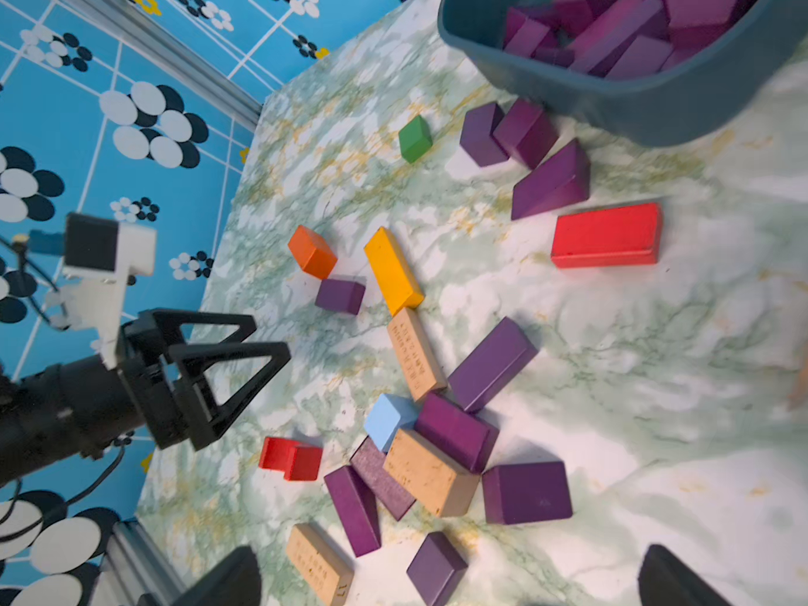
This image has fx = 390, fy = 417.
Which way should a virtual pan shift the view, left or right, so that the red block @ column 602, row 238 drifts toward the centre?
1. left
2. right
2. right
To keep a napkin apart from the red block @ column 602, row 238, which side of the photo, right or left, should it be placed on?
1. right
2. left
2. left
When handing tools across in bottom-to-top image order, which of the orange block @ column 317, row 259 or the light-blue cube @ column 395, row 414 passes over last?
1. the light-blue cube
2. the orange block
2. the orange block
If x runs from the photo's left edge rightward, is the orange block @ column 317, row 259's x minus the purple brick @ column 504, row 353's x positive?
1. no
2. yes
1. no
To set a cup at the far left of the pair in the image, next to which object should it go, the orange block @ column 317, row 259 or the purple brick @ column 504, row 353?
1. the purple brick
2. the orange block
2. the orange block
